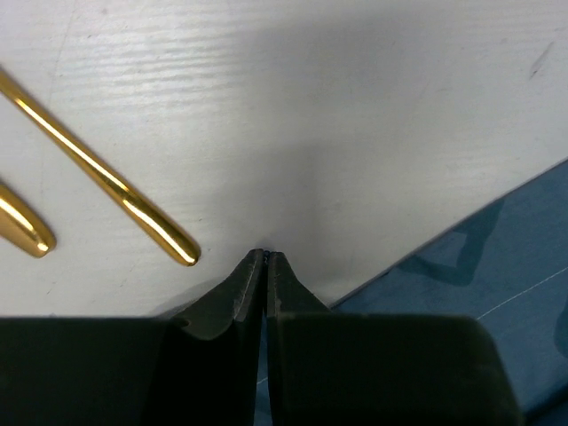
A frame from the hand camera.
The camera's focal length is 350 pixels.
Could you estimate how far pixel (366, 137) is from the camera? Answer in centimeters. No need to be exact. Tell me briefly.
Answer: Roughly 13 centimeters from the viewpoint.
How far into the scene is pixel (122, 95), counting from the camera? Answer in centimeters. No need to be exact. Answer in a sentence.
Answer: Pixel (122, 95) sits about 12 centimeters away.
Range to pixel (107, 270)? Answer in centimeters. No need to be exact. Answer in a sentence.
Answer: The depth is 15 centimeters.
